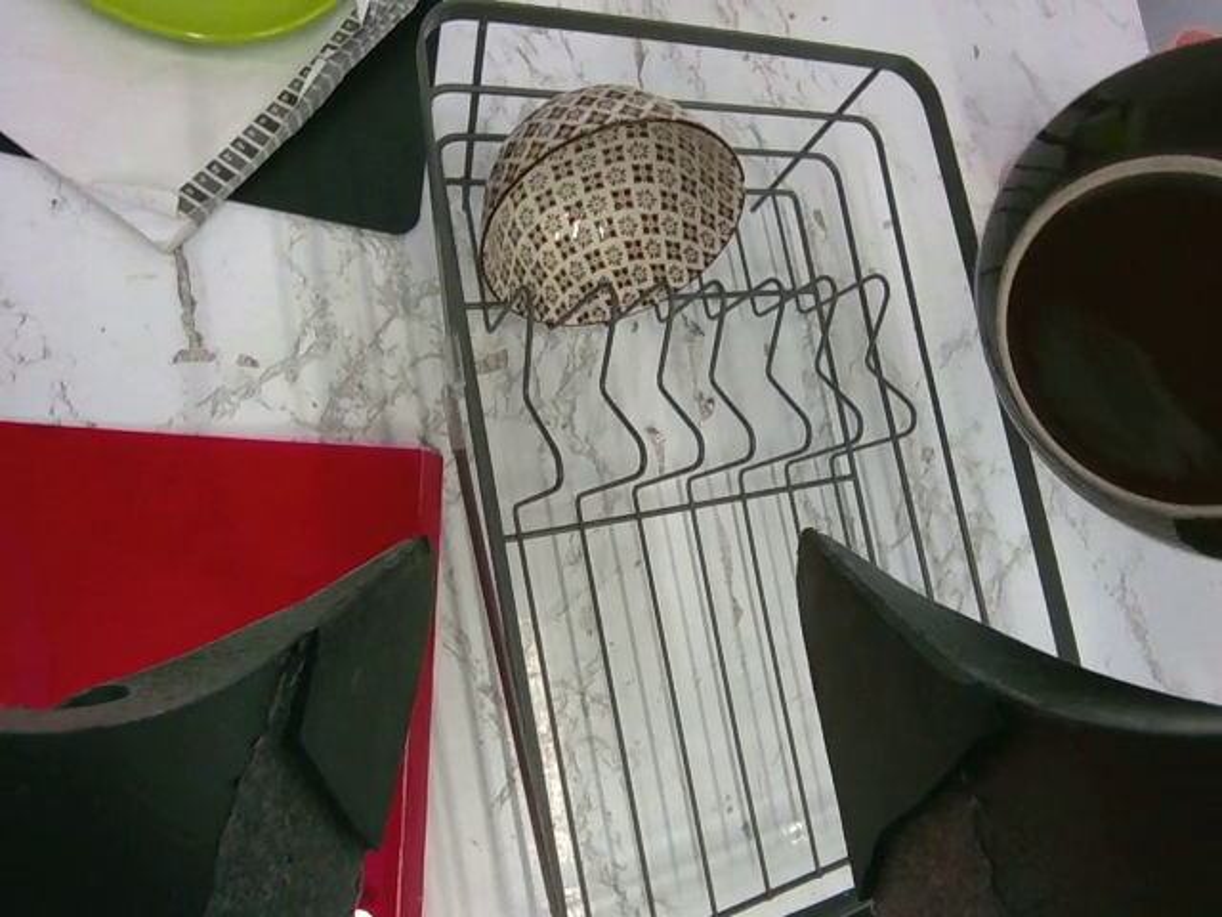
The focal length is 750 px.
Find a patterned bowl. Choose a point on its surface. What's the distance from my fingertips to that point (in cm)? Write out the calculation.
Where the fingertips would meet: pixel (613, 555), depth ~ 14.9 cm
Patterned bowl: pixel (613, 199), depth ~ 29.6 cm
Ahead = object depth - fingertip depth = 29.6 - 14.9 = 14.7 cm
Right of the fingertips ~ -0.2 cm
Down from the fingertips ~ -12.2 cm
Straight-line distance = sqrt(ahead**2 + right**2 + down**2) = sqrt(14.7**2 + (-0.2)**2 + (-12.2)**2) = 19.1 cm
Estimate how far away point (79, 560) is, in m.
0.29
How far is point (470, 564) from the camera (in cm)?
35.0
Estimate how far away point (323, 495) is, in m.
0.33
